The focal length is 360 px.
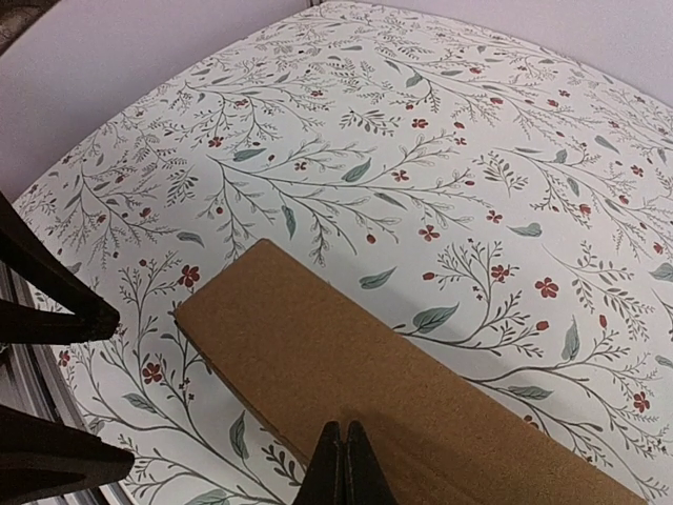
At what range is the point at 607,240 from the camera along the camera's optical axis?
0.753 feet

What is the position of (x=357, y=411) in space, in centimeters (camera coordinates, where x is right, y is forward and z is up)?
(0.6, 10.0, -4.8)

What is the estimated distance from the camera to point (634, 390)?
163mm

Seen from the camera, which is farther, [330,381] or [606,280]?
[606,280]

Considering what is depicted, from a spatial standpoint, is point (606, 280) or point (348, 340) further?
point (606, 280)

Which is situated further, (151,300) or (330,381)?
(151,300)

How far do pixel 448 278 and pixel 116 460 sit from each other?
209 mm

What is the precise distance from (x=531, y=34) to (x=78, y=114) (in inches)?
27.89

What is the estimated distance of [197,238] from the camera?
0.894ft

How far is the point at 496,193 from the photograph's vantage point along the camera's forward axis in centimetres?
26.7

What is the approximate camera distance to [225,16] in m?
0.530

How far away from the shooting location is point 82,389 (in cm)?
20.2

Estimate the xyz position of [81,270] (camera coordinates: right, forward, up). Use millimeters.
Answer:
(-232, 267, -19)

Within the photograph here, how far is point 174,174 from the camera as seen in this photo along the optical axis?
0.326m

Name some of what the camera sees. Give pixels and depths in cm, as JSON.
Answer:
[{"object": "floral table", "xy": [421, 126], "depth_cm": 32.5}]

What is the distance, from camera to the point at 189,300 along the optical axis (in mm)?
128

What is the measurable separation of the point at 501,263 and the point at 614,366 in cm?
10.8

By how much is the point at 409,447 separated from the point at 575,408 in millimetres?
146
